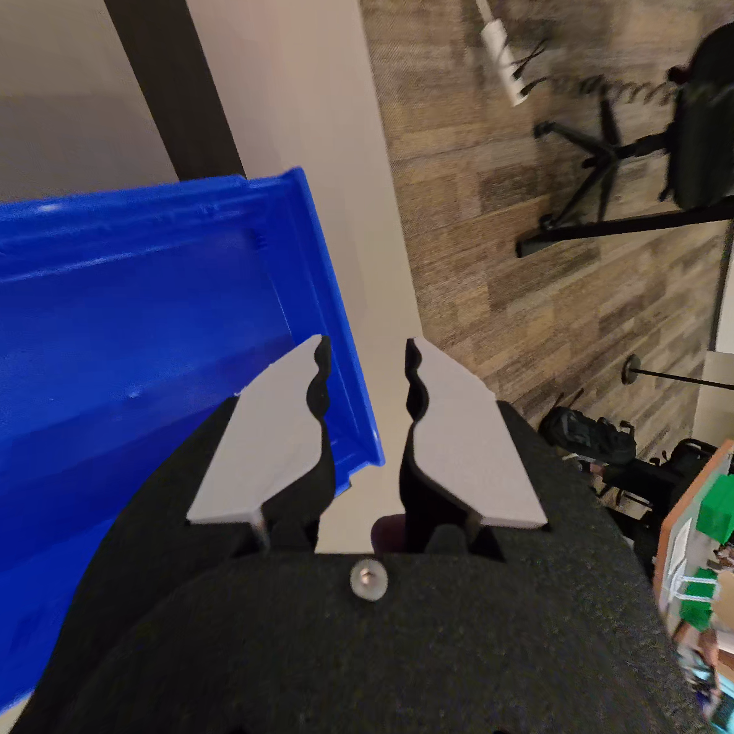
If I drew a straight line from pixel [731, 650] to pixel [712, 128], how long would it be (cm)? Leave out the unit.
360

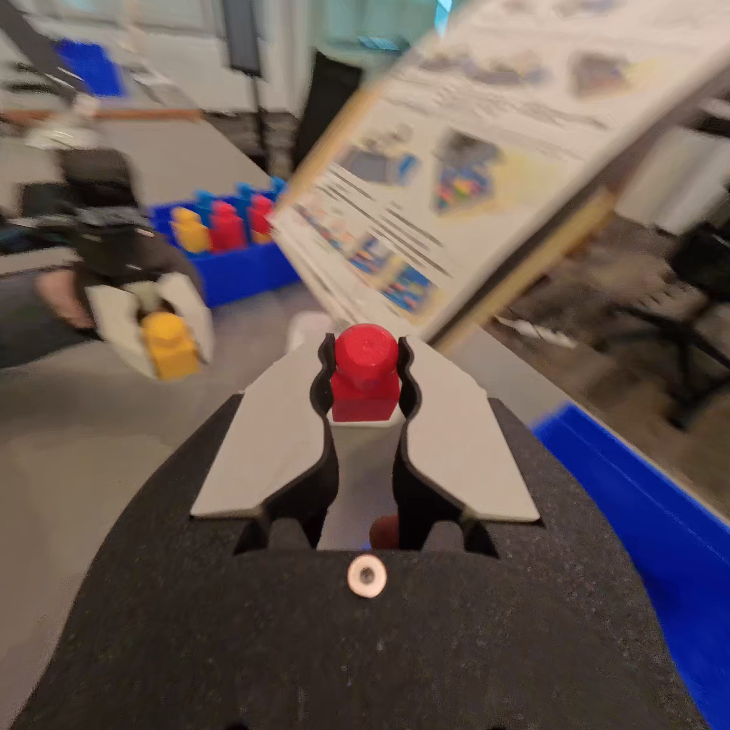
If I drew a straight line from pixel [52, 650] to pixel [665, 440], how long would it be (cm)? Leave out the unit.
189

